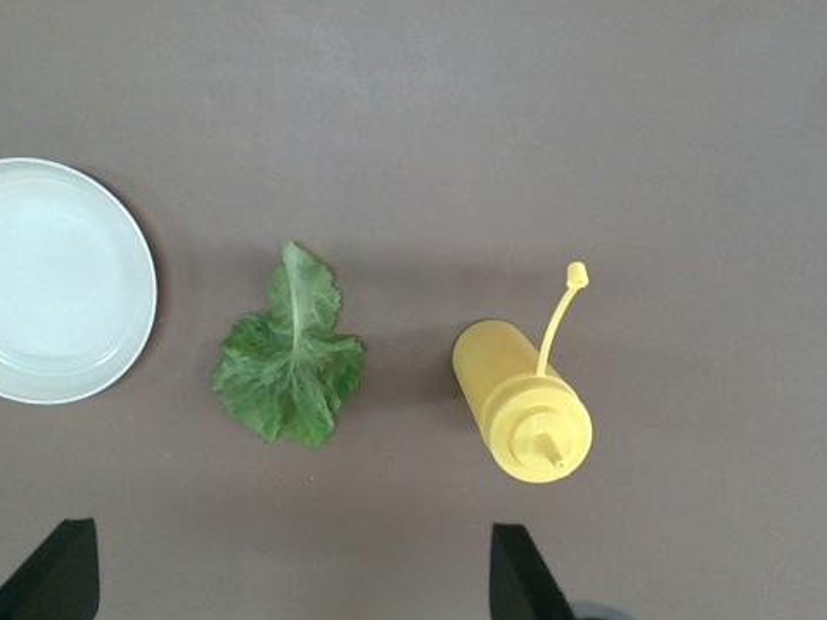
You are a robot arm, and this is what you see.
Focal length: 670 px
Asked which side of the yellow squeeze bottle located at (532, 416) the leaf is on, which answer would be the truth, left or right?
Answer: left
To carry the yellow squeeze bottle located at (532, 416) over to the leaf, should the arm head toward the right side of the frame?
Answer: no
